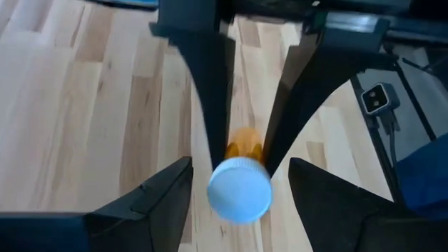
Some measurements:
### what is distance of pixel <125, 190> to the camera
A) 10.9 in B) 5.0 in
A

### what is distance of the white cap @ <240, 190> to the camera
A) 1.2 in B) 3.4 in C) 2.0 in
B

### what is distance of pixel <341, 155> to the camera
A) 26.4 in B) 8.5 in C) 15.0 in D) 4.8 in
C

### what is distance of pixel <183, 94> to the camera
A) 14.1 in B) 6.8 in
A

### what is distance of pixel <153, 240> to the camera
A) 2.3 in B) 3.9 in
A

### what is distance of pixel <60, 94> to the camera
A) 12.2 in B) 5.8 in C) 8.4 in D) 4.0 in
A

